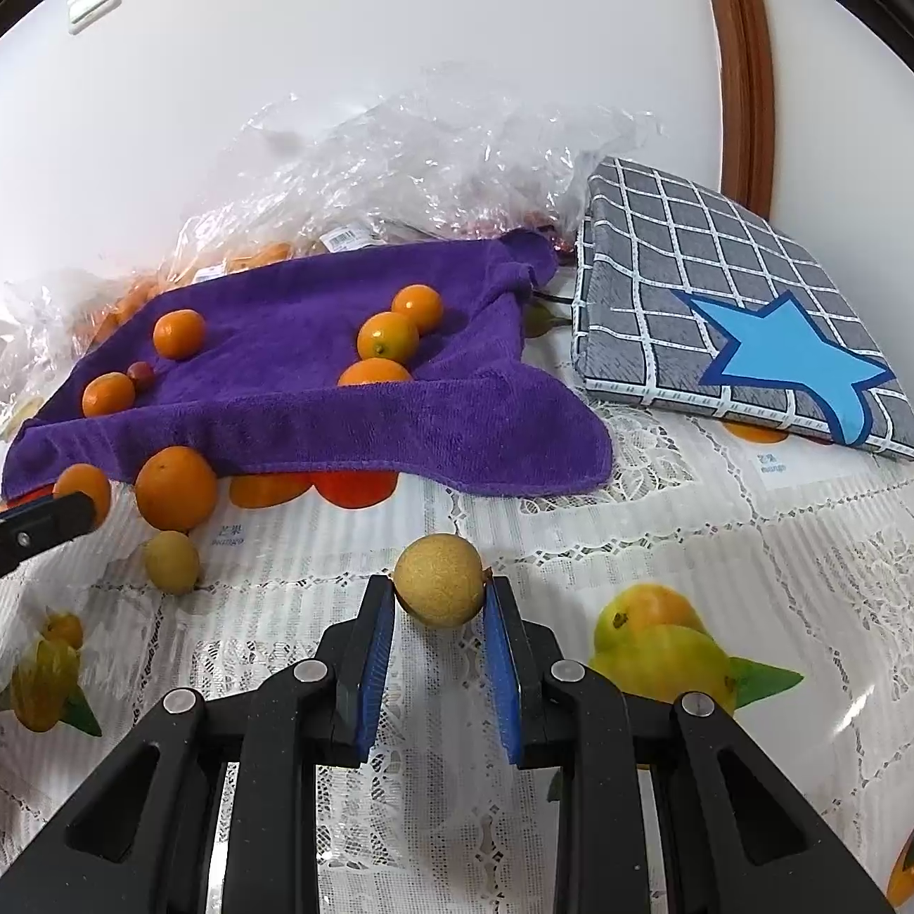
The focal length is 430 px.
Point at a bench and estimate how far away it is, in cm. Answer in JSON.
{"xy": [677, 493], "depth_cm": 15.8}
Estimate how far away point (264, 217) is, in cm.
38.0
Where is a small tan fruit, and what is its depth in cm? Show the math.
Position in the image: (439, 581)
Endpoints: (417, 539), (464, 624)
Size in pixels = sqrt((464 - 417)^2 + (624 - 539)^2) = 97 px
Physical size ≈ 2.7 cm
Distance = focal length * physical size / size in pixels = 430 * 2.7 / 97 = 12.0 cm
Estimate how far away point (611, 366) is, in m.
0.188
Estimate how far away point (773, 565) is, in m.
0.128
